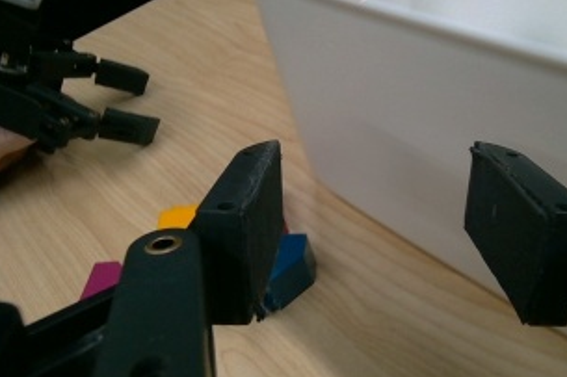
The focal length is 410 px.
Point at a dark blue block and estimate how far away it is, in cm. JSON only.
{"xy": [289, 266], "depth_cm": 19.8}
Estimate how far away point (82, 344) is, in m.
0.064
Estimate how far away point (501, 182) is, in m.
0.087
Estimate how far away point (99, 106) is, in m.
0.368
